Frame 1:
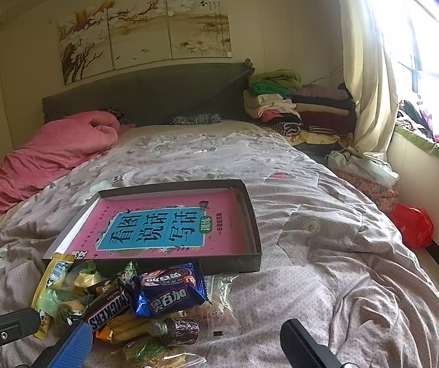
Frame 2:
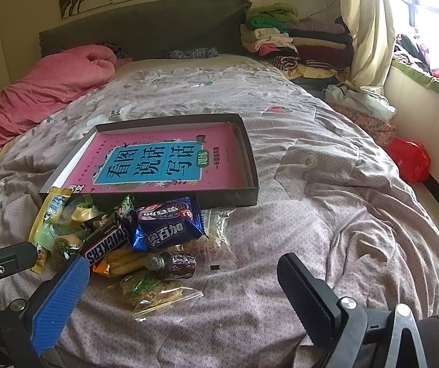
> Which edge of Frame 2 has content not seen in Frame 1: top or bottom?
bottom
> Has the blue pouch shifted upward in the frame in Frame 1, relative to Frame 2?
no
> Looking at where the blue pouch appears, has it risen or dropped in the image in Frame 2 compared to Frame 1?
risen
